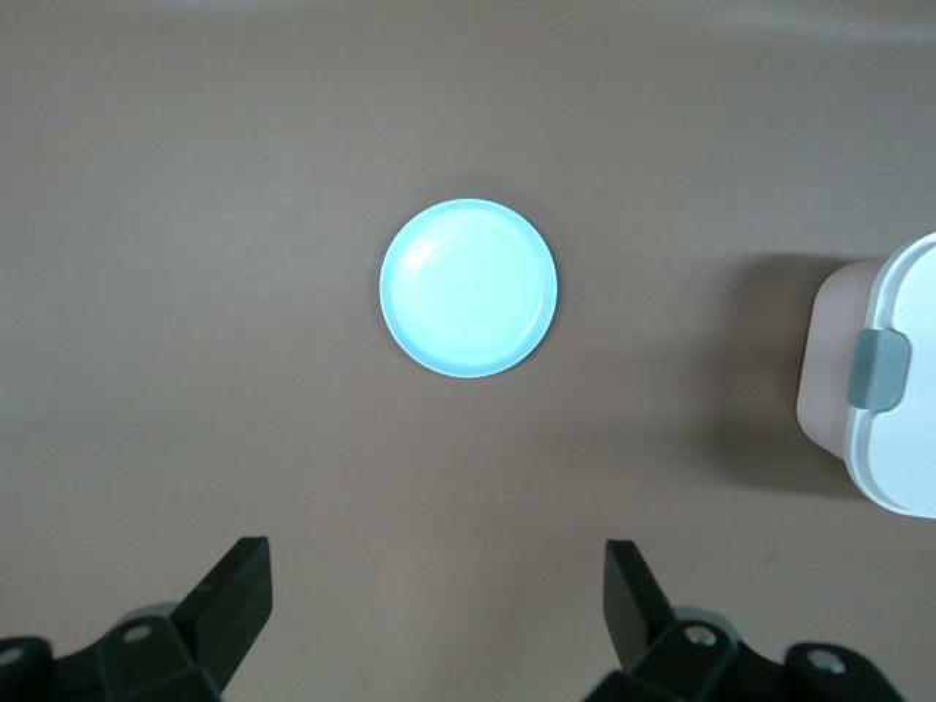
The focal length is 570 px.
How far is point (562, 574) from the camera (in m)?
0.65
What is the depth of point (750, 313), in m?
0.60
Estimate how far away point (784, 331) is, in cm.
60.3
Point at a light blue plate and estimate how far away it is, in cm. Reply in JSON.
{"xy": [470, 288], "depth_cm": 60.5}
